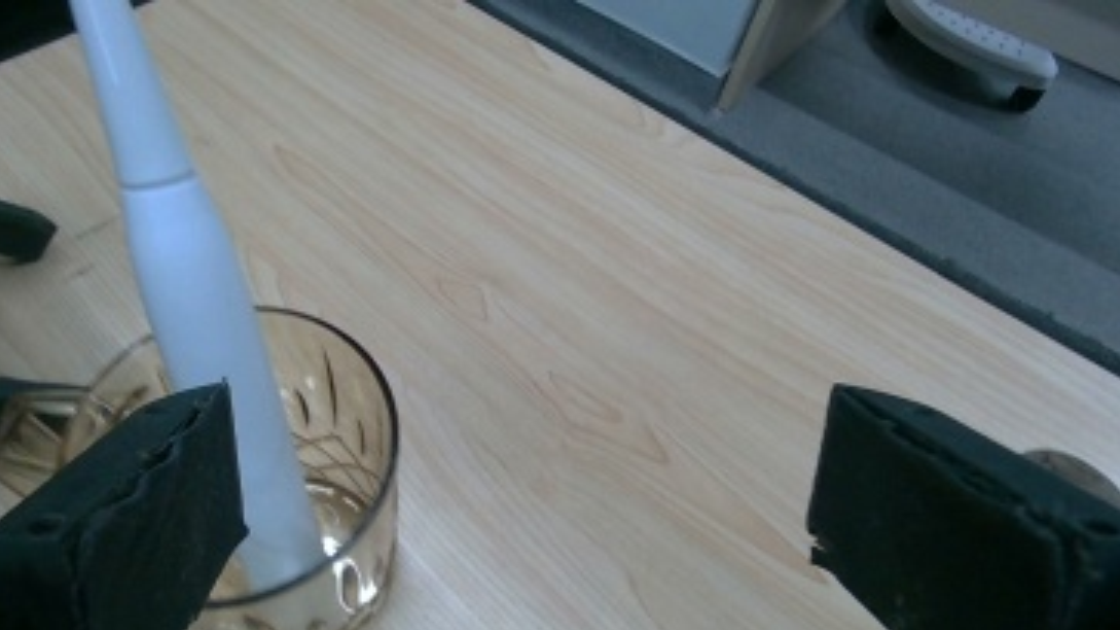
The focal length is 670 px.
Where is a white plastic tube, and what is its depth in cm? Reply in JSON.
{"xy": [192, 285], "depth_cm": 14.6}
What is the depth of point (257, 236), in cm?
32.1
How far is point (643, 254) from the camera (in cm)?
33.3
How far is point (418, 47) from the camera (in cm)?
41.0
